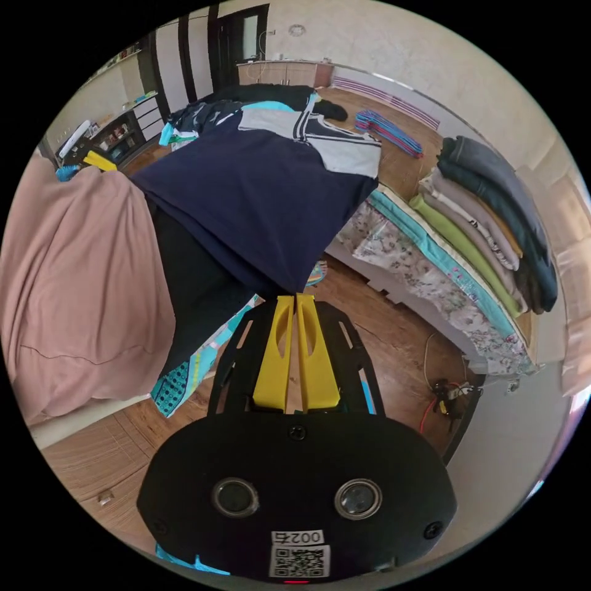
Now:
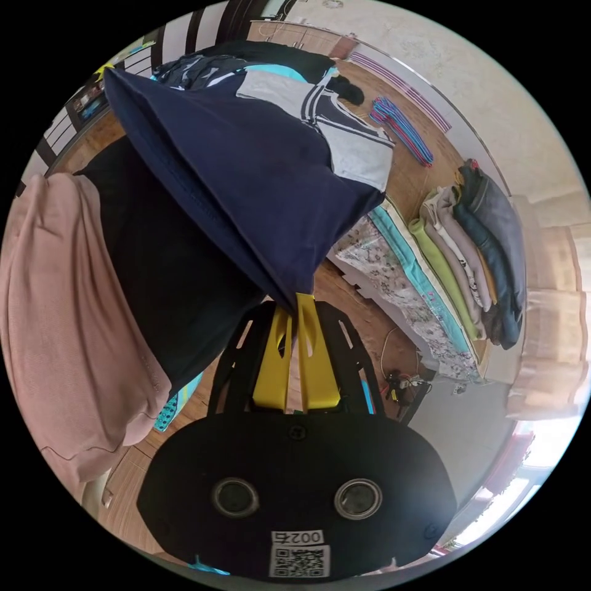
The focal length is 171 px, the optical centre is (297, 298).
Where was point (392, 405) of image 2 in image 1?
[442, 419]
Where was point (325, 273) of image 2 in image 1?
[350, 282]
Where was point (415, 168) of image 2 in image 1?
[408, 161]
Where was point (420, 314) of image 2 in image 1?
[453, 301]
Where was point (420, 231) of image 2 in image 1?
[421, 204]
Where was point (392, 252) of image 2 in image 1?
[402, 233]
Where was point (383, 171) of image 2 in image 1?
[372, 163]
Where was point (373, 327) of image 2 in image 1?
[410, 333]
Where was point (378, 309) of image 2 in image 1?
[411, 313]
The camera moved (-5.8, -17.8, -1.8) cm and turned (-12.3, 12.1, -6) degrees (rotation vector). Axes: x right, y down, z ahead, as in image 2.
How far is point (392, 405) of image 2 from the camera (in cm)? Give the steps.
Match in image 1: (442, 419)
Lens distortion: too large to triangulate
Depth by eye ≈ 147.5 cm
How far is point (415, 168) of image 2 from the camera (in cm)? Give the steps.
Match in image 1: (408, 161)
Lens distortion: too large to triangulate
Depth by eye ≈ 67.9 cm
